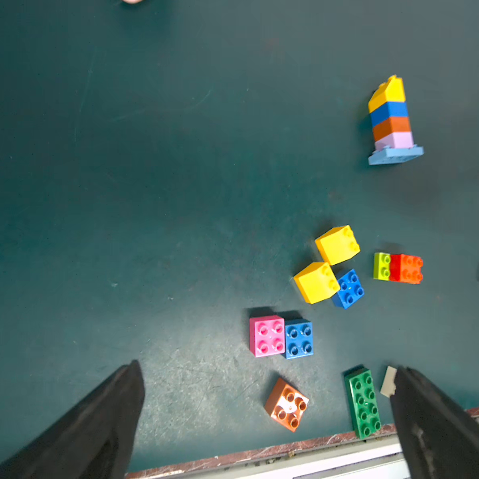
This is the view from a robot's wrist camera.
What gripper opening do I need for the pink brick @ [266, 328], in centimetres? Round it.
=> Approximately 3 centimetres.
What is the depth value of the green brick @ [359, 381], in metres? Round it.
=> It's 0.30 metres away.
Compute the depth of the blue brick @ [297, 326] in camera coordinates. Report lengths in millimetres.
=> Its depth is about 272 millimetres.
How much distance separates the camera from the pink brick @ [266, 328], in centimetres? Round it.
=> I'd say 26 centimetres.
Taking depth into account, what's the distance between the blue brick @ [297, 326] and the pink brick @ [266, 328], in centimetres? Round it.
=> Best guess: 4 centimetres.
